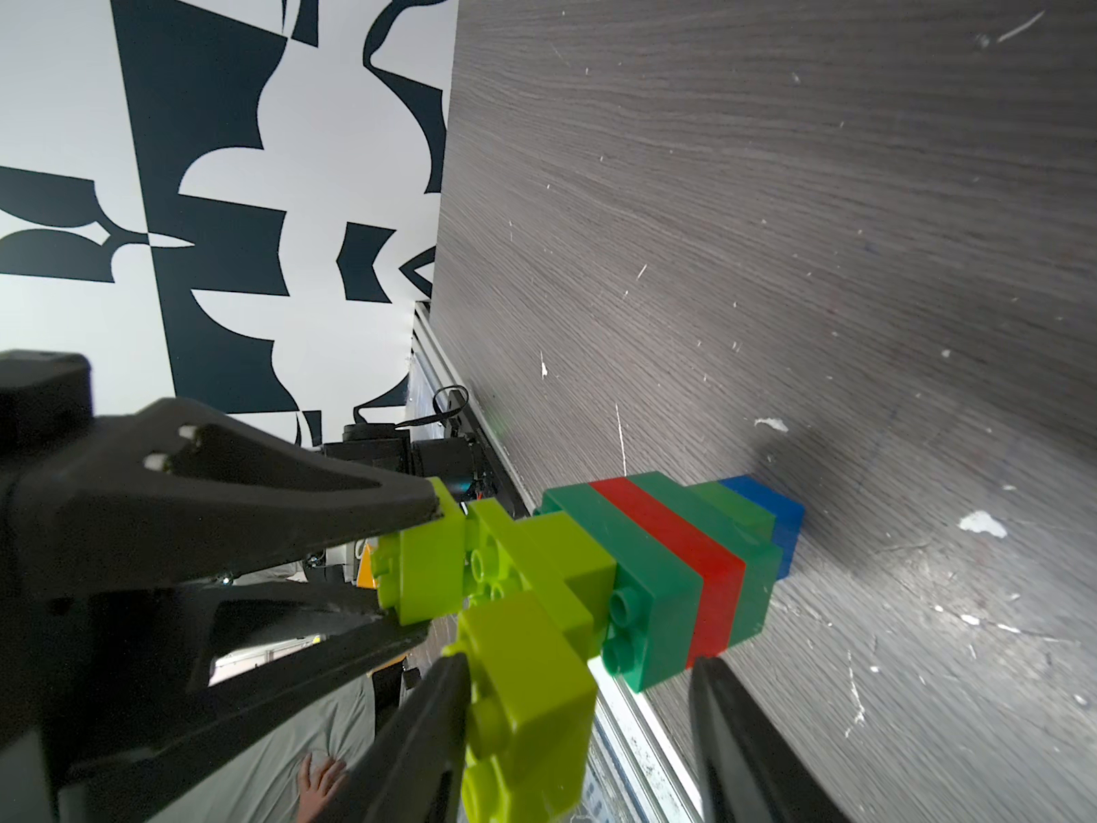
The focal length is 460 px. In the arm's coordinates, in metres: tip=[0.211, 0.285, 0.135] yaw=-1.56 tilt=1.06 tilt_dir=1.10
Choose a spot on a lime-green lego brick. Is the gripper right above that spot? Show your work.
Lime-green lego brick: at (533, 684)
Spot straight below the gripper: (593, 678)
Offset right in the picture ≈ -0.001 m
Offset up in the picture ≈ 0.003 m
Picture right, in the arm's axes = (cos(yaw), sin(yaw)) = (cos(-1.56), sin(-1.56)) = (0.011, -1.000)
Picture up, in the arm's axes = (-sin(yaw), cos(yaw)) = (1.000, 0.011)
Move = offset right × picture right + offset up × picture up = -0.001 × (0.011, -1.000) + 0.003 × (1.000, 0.011) = (0.003, 0.001) m
Goal = tip + move = (0.211, 0.285) + (0.003, 0.001) = (0.214, 0.286) m
Distance to move = √(0.003² + 0.001²) = 0.003 m
Lined up (within 0.02 m)? 0.003 < 0.02, so yes
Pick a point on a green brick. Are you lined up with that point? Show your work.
Green brick: at (747, 512)
Spot straight below the gripper: (593, 678)
Offset right in the picture ≈ -0.040 m, ignoring height (the point only appears right of the landing spot because of the viewpoint)
Offset up in the picture ≈ 0.012 m
Picture right, in the arm's axes = (cos(yaw), sin(yaw)) = (cos(-1.56), sin(-1.56)) = (0.011, -1.000)
Picture up, in the arm's axes = (-sin(yaw), cos(yaw)) = (1.000, 0.011)
Move = offset right × picture right + offset up × picture up = -0.040 × (0.011, -1.000) + 0.012 × (1.000, 0.011) = (0.012, 0.040) m
Goal = tip + move = (0.211, 0.285) + (0.012, 0.040) = (0.223, 0.325) m
Distance to move = √(0.012² + 0.040²) = 0.042 m
Lined up (within 0.02 m)? 0.042 ≥ 0.02, so no
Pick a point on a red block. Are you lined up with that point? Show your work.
Red block: at (716, 564)
Spot straight below the gripper: (593, 678)
Offset right in the picture ≈ -0.021 m, ignoring height (the point only appears right of the landing spot because of the viewpoint)
Offset up in the picture ≈ 0.006 m
Picture right, in the arm's axes = (cos(yaw), sin(yaw)) = (cos(-1.56), sin(-1.56)) = (0.011, -1.000)
Picture up, in the arm's axes = (-sin(yaw), cos(yaw)) = (1.000, 0.011)
Move = offset right × picture right + offset up × picture up = -0.021 × (0.011, -1.000) + 0.006 × (1.000, 0.011) = (0.006, 0.021) m
Goal = tip + move = (0.211, 0.285) + (0.006, 0.021) = (0.217, 0.306) m
Distance to move = √(0.006² + 0.021²) = 0.022 m
Lined up (within 0.02 m)? 0.022 ≥ 0.02, so no
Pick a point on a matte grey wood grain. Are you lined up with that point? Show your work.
Matte grey wood grain: at (939, 227)
Spot straight below the gripper: (593, 678)
Offset right in the picture ≈ 0.011 m
Offset up in the picture ≈ 0.105 m
Picture right, in the arm's axes = (cos(yaw), sin(yaw)) = (cos(-1.56), sin(-1.56)) = (0.011, -1.000)
Picture up, in the arm's axes = (-sin(yaw), cos(yaw)) = (1.000, 0.011)
Move = offset right × picture right + offset up × picture up = 0.011 × (0.011, -1.000) + 0.105 × (1.000, 0.011) = (0.105, -0.010) m
Goal = tip + move = (0.211, 0.285) + (0.105, -0.010) = (0.316, 0.275) m
Distance to move = √(0.105² + (-0.010)²) = 0.105 m
Lined up (within 0.02 m)? 0.105 ≥ 0.02, so no
